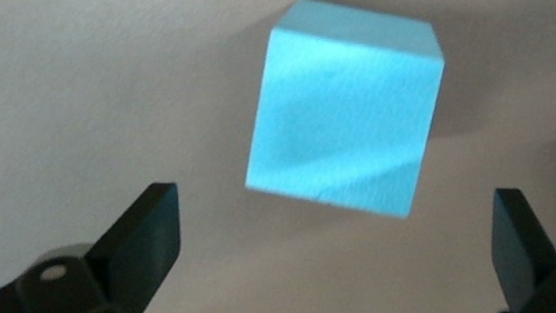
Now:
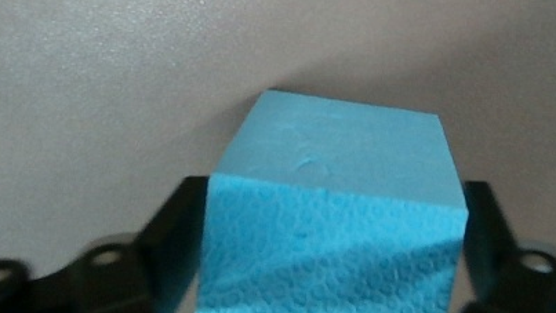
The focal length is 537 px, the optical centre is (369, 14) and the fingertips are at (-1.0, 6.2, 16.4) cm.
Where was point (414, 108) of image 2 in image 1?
[415, 17]
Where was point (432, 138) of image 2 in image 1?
[423, 33]
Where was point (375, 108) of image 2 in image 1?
[384, 15]
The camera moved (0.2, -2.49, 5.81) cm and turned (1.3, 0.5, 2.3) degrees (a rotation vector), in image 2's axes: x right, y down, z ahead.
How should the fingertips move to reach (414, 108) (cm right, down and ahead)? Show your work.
Same point in image 1: (415, 17)
Lens distortion: small
With the camera's turn undone = (415, 17) rotated by (-1.3, -0.5, -2.3) degrees = (411, 27)
Parallax in y = 27 − 108 = -81 px
Pixels from centre = 27 − 14 = 13 px
Depth = (focal length × move down − pixels from centre × move ahead) / parallax = (537 × (-2.49) − 13 × 5.81) / (-81) = (-1337.13 − 75.53) / (-81) = -1412.66 / (-81) = 17.4 cm
Right of the camera = (x − centre x) × depth / focal length = (414 − 369) × 17.4 / 537 = 1.5 cm
Down from the camera = (y − centre y) × depth / focal length = (108 − 14) × 17.4 / 537 = 3.0 cm
From the fingertips = (right, down, depth) − fingertips = (1.5, 3.0, 17.4) − (-1.0, 6.2, 16.4) = (2.5, -3.2, 1.0) cm
Would closing now pinch that exact spot? no
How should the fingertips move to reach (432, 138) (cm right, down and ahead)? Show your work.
Same point in image 1: (423, 33)
Lens distortion: small
With the camera's turn undone = (423, 33) rotated by (-1.3, -0.5, -2.3) degrees = (419, 43)
Parallax in y = 43 − 138 = -95 px
Pixels from centre = 43 − 14 = 29 px
Depth = (focal length × move down − pixels from centre × move ahead) / parallax = (537 × (-2.49) − 29 × 5.81) / (-95) = (-1337.13 − 168.49) / (-95) = -1505.62 / (-95) = 15.8 cm
Right of the camera = (x − centre x) × depth / focal length = (432 − 369) × 15.8 / 537 = 1.9 cm
Down from the camera = (y − centre y) × depth / focal length = (138 − 14) × 15.8 / 537 = 3.6 cm
From the fingertips = (right, down, depth) − fingertips = (1.9, 3.6, 15.8) − (-1.0, 6.2, 16.4) = (2.9, -2.6, -0.6) cm
Would closing now pinch that exact spot? no
